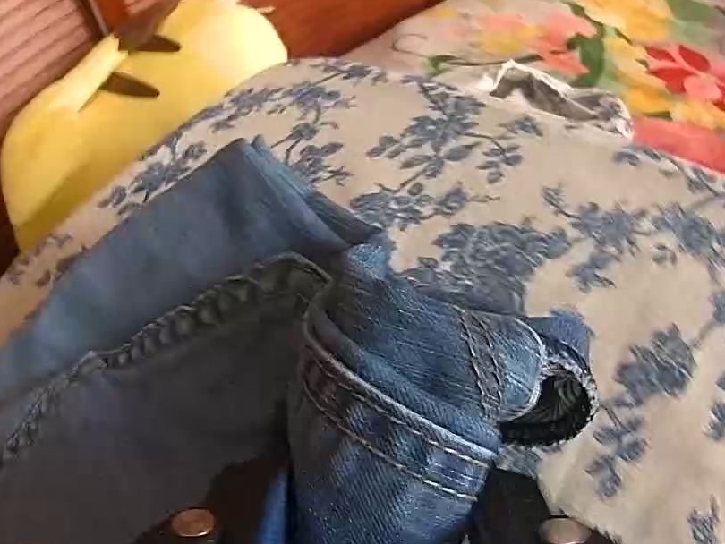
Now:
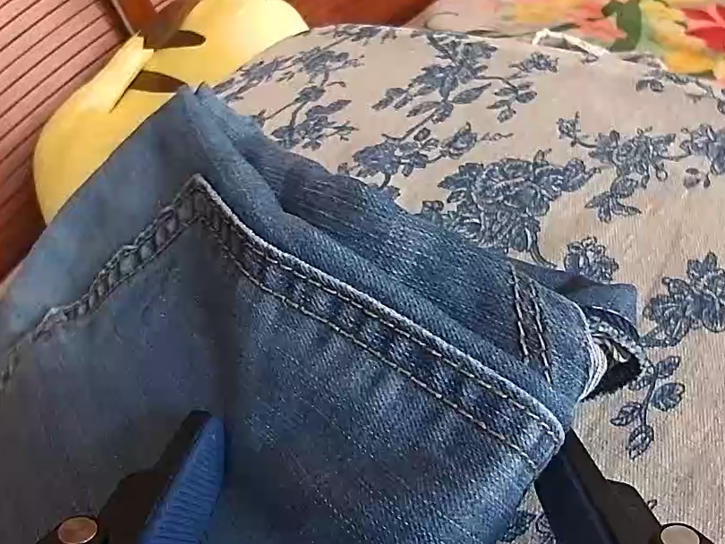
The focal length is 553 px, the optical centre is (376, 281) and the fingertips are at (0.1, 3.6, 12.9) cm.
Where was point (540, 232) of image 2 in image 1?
[525, 296]
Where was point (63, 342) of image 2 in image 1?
[103, 389]
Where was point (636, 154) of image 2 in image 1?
[612, 227]
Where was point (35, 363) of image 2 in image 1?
[73, 408]
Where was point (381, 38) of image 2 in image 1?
[372, 79]
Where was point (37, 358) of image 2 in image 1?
[75, 402]
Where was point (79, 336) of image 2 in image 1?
[120, 385]
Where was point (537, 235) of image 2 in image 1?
[523, 299]
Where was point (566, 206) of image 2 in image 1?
[548, 273]
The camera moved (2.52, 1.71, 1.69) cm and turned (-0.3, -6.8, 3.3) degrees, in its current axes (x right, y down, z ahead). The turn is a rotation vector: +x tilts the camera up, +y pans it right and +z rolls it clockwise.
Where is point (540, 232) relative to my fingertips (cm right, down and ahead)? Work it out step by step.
Match in image 1: (525, 296)
Lens distortion: small
With the camera's turn undone = (525, 296) rotated by (0.3, 6.8, -3.3) degrees = (599, 283)
Shift in x = 599 - 540 = 59 px
Pixels from centre = 599 - 376 = 223 px
Depth = (focal length × move right - pixels from centre × move ahead) / shift = (553 × 2.52 - 223 × 1.69) / 59 = (1393.56 - 376.87) / 59 = 1016.69 / 59 = 17.2 cm
Right of the camera ≈ 5.2 cm
Down from the camera ≈ -1.6 cm
Offset = (right, down, depth) - fingertips = (5.2, -1.6, 17.2) - (0.1, 3.6, 12.9) = (5.1, -5.2, 4.3) cm
Between the fingers? no
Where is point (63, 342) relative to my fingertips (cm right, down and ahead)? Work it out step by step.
Match in image 1: (103, 389)
Lens distortion: too large to triangulate
Depth ≈ 13.7 cm
Right of the camera ≈ -8.8 cm
Down from the camera ≈ 1.7 cm
Offset = (right, down, depth) - fingertips = (-8.8, 1.7, 13.7) - (0.1, 3.6, 12.9) = (-8.9, -1.9, 0.8) cm
Between the fingers? no
